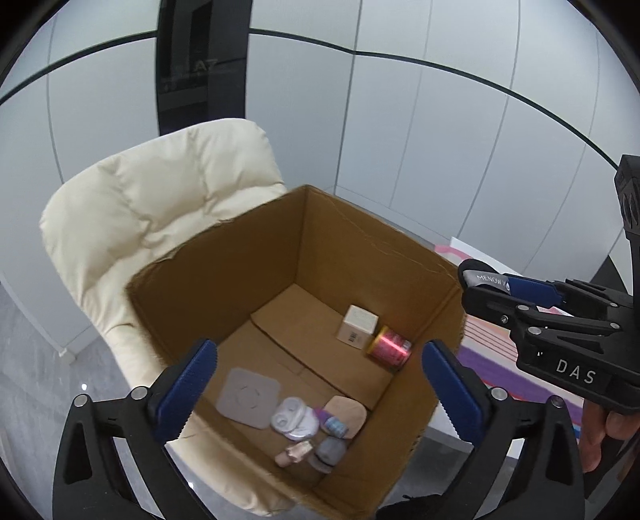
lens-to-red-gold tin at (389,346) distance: 14.4 inches
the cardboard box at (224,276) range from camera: 12.2 inches
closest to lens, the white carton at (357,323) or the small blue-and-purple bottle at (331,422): The small blue-and-purple bottle
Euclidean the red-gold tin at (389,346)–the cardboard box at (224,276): 10.6 inches
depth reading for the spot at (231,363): 14.1 inches
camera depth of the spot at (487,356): 14.3 inches
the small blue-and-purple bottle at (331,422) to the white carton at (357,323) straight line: 6.4 inches
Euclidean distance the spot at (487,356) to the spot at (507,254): 42.4 inches
